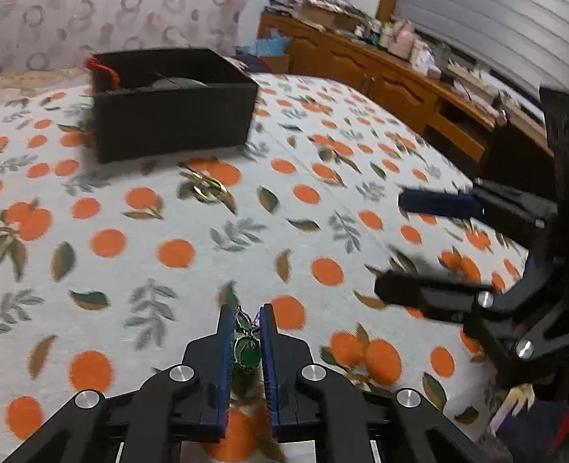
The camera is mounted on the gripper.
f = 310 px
Estimate depth: the surface at (410, 411).
roughly 0.063m
If you measured from the camera, how much farther would the black box @ (173, 112) be than the green pendant @ (246, 348)?
roughly 0.078m
Could you tell me how far apart the green pendant @ (246, 348) and the black box @ (173, 112) really are?
roughly 0.168m
What's the camera depth reading for the surface at (20, 429)?
roughly 0.071m
Judging by depth only, is the surface at (145, 40) nearer to the viewer than the surface at (261, 10)? Write 1 for yes and 0 for no.
1
I'm wondering how far the surface at (145, 40) is from the surface at (478, 230).
roughly 2.144m
How far is the surface at (301, 362) from where the picture was taken?
roughly 0.088m
Find the depth of the surface at (397, 61).
roughly 1.381m
